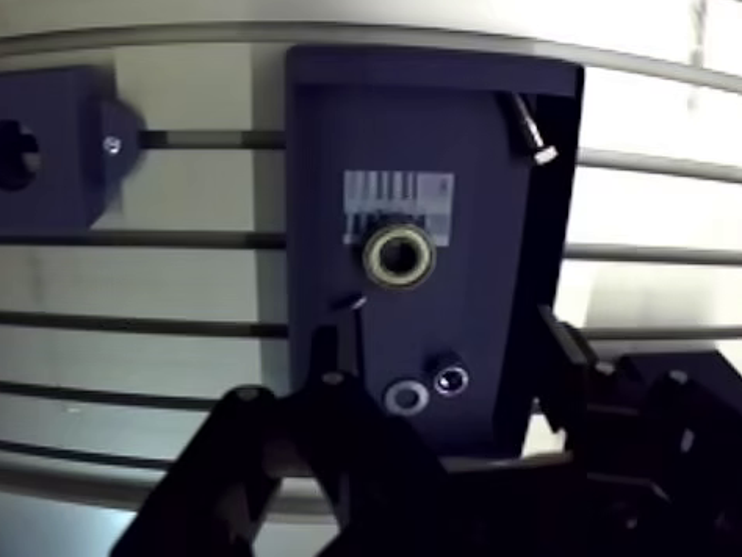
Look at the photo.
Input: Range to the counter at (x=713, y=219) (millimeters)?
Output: 288 millimeters
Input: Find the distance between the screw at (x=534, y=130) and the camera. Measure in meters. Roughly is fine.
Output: 0.25 meters
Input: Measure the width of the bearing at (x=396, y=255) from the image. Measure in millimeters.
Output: 34 millimeters
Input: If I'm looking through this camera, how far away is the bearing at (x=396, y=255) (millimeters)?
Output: 283 millimeters
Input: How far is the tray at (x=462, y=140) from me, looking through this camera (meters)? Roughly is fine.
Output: 0.26 meters
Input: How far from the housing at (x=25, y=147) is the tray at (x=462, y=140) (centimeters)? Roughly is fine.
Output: 21 centimeters
